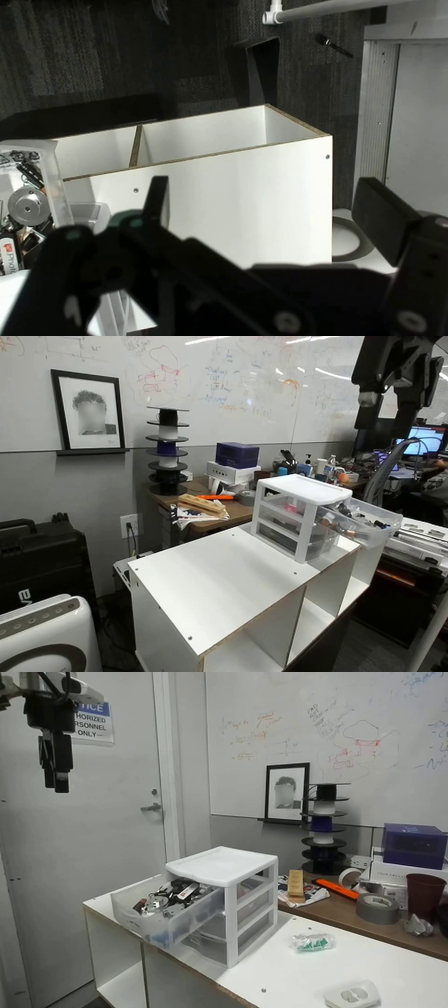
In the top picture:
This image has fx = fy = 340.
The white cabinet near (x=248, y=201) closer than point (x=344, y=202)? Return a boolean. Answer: True
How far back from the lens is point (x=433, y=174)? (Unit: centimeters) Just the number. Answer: 125.3
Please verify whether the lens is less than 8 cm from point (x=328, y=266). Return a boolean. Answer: False
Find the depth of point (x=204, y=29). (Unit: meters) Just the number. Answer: 1.199
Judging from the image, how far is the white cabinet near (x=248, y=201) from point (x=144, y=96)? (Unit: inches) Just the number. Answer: 31.9
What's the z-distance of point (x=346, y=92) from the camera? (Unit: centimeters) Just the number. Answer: 139.8
